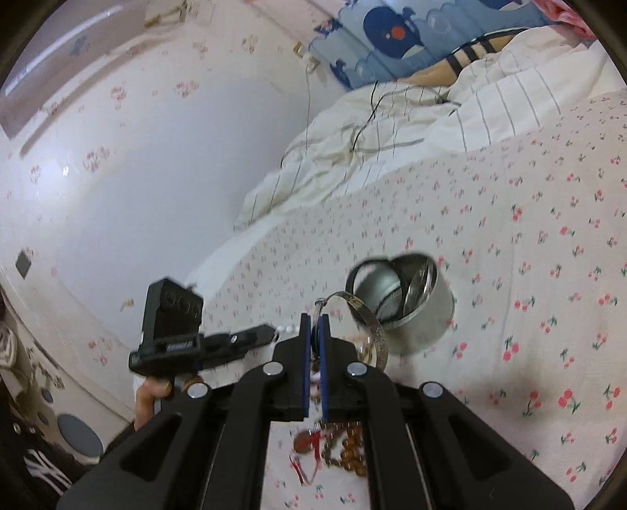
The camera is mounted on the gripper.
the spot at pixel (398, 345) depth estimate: 19.8 cm.
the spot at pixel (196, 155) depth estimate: 80.1 cm.
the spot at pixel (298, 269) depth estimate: 48.5 cm.
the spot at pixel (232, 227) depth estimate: 85.7 cm.
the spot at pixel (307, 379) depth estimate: 7.5 cm.
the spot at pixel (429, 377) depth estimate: 16.6 cm.
